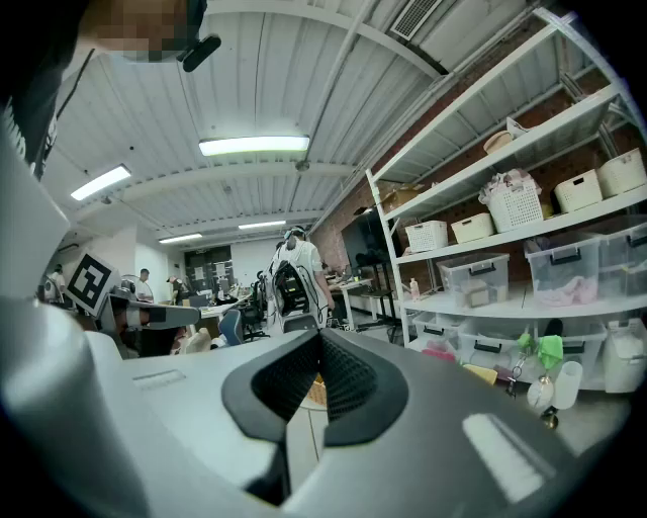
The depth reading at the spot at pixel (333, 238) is 3.92 metres.
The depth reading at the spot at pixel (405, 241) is 1.88 metres.
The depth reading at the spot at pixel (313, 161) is 2.36 metres.
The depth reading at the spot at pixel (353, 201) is 2.84 metres.
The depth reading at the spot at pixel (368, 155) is 2.00 metres.
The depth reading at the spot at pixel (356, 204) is 2.78 metres.
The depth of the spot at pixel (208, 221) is 3.54 metres.
